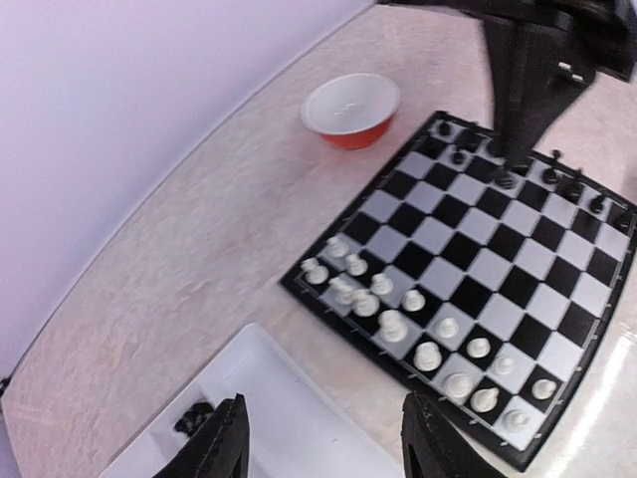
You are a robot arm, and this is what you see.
What distance is the black-and-white checkered chessboard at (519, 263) from the robot's fingertips?
(A) 25.7 cm (B) 15.0 cm (C) 8.8 cm
(A)
The white rectangular partitioned tray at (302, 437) sideways from the fingers: how far in centimetres?
Left: 1.6 cm
Need the vertical delta between the gripper's pointing axis and the white rectangular partitioned tray in gripper coordinates.
(A) up: 18.7 cm (B) down: 18.7 cm
(B)
The white rectangular partitioned tray — how far ahead of the fingertips along the approach axis?
(A) 10.7 cm (B) 5.2 cm
(A)
